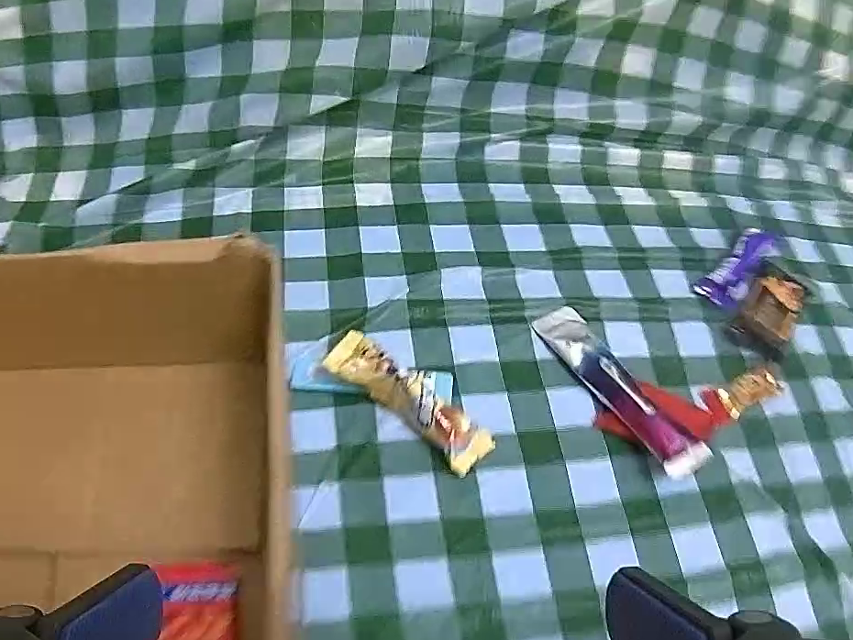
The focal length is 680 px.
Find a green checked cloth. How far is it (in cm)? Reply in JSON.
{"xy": [408, 70], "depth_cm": 53.0}
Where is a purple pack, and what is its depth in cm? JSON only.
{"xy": [738, 267], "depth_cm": 51.8}
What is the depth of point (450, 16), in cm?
50.4
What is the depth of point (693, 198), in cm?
59.0
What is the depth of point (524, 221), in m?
0.558
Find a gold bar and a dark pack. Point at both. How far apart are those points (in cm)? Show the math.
Gold bar: pixel (408, 400), depth ≈ 43.6 cm
Dark pack: pixel (770, 308), depth ≈ 50.4 cm
Difference in the image plane ≈ 31.8 cm
Depth difference = 50.4 - 43.6 = 6.8 cm
Distance = √(difference in the image plane² + depth difference²) = √(31.8² + 6.8²) = 32.5 cm
